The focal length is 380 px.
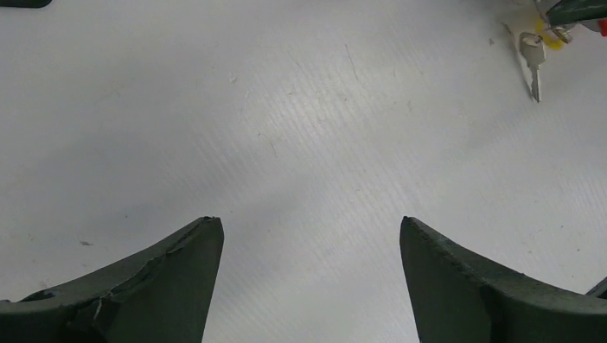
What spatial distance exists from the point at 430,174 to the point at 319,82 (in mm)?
104

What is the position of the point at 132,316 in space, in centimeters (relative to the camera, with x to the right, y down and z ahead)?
(-3.6, 3.0, 7.9)

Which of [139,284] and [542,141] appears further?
[542,141]

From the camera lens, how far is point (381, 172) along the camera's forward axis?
0.26 m

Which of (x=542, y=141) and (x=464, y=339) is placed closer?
(x=464, y=339)

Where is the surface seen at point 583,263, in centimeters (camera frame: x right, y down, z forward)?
(23.9, 7.8, 30.9)

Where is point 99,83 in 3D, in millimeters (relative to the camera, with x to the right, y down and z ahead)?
(-119, -51, 221)

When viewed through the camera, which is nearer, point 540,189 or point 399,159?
point 399,159

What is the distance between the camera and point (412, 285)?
5.15 inches

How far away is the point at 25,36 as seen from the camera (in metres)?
0.21

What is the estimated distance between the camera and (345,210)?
26.0 cm

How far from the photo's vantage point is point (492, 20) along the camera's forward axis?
0.27 m

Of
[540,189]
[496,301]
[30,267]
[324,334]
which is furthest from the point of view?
[540,189]

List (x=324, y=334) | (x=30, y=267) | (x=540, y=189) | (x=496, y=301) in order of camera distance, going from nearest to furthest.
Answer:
(x=496, y=301) < (x=30, y=267) < (x=324, y=334) < (x=540, y=189)

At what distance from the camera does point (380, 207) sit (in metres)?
0.27

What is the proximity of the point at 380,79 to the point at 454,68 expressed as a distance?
0.06 meters

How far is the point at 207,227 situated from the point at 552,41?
0.956 feet

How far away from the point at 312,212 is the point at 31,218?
0.555 ft

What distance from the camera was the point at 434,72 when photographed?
0.860ft

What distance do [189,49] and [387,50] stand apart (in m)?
0.13

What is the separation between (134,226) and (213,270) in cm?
11.8

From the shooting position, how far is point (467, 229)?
0.28 m

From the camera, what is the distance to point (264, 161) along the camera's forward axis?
0.804 feet
